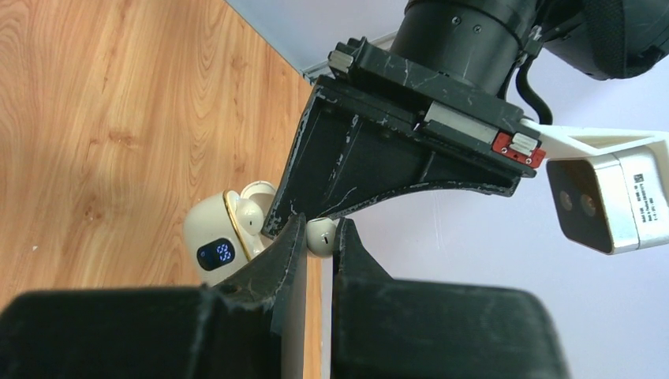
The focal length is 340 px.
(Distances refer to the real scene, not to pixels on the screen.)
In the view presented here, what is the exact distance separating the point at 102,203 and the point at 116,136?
0.078m

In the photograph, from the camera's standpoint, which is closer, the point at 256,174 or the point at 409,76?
the point at 409,76

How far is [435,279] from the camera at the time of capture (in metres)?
0.566

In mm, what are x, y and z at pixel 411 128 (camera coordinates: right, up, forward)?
(35, 26, 147)

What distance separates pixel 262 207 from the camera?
182mm

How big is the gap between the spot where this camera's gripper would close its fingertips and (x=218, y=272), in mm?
50

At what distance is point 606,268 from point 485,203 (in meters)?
0.181

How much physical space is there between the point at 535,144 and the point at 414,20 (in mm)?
75

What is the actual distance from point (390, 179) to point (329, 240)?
58 mm

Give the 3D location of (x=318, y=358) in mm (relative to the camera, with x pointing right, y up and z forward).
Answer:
(-2, -31, 61)

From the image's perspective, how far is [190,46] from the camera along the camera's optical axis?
1.614 feet

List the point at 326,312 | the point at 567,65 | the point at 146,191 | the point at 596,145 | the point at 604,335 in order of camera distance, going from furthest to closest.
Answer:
the point at 567,65 → the point at 604,335 → the point at 146,191 → the point at 596,145 → the point at 326,312

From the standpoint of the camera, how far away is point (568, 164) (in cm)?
15.3

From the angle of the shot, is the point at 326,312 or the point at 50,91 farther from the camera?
the point at 50,91

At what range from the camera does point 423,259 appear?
0.588 metres

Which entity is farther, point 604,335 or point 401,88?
point 604,335

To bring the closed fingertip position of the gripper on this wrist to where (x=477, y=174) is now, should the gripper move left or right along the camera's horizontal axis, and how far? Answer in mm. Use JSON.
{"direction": "right", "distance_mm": 71}

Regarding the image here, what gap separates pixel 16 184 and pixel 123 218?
94 mm

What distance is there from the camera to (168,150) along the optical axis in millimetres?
426

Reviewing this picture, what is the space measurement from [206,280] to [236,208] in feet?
0.119

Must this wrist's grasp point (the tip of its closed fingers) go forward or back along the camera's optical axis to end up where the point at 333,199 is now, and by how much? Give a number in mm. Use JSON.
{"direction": "forward", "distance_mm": 21}

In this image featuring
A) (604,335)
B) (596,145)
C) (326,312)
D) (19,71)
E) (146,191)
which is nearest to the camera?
(326,312)

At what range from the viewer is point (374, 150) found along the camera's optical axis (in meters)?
0.160

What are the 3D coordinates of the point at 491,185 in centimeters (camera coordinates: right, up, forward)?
(6.9, 0.1, 14.6)

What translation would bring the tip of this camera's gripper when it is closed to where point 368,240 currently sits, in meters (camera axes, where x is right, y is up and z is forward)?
(0.077, -0.083, 0.502)

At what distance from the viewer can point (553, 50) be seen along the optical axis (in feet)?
0.594

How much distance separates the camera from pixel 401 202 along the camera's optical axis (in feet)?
2.112
